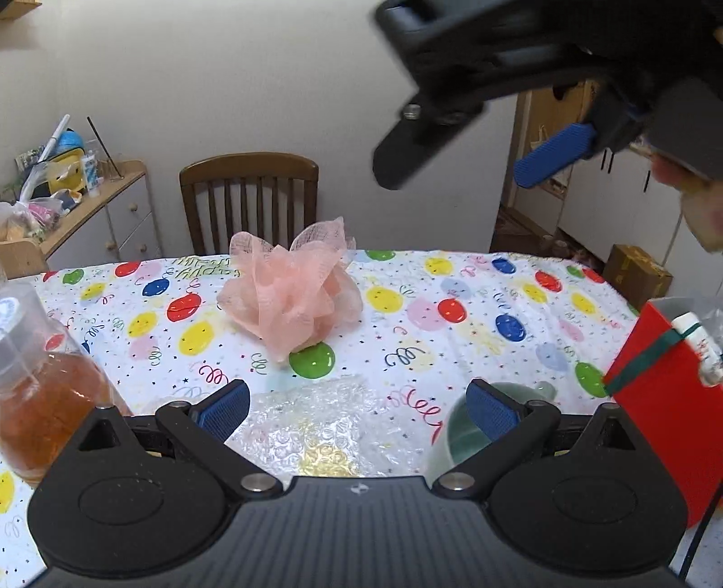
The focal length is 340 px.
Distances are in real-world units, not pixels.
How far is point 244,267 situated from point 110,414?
0.749 feet

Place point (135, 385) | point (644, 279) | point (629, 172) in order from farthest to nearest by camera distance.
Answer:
1. point (629, 172)
2. point (644, 279)
3. point (135, 385)

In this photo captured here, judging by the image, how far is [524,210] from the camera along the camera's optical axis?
2659 millimetres

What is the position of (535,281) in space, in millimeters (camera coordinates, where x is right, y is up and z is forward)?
(257, 29, 447)

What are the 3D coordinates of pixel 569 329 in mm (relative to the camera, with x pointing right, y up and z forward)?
(259, -35, 358)

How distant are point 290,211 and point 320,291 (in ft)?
2.595

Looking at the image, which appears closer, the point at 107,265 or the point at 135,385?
the point at 135,385

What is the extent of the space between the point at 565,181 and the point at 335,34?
2182 mm

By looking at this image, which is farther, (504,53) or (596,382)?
(596,382)

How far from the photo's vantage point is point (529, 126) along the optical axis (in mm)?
2363

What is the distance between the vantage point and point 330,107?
911 millimetres

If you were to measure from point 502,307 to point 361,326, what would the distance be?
179 millimetres

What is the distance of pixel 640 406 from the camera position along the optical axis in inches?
8.96

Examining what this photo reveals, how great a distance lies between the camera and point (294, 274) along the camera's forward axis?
0.942 feet

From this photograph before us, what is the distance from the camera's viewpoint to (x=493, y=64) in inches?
2.59

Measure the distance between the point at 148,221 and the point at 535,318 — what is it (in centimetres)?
108.7

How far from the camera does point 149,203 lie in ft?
3.021

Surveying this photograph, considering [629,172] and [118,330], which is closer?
[118,330]

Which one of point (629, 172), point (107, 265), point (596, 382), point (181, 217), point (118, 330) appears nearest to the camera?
point (596, 382)

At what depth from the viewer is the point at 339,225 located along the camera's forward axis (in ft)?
1.110

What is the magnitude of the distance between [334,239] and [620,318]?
0.417 m

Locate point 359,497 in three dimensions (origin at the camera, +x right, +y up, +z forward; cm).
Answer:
(0.0, -3.6, 5.4)

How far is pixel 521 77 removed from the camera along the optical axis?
0.224 ft
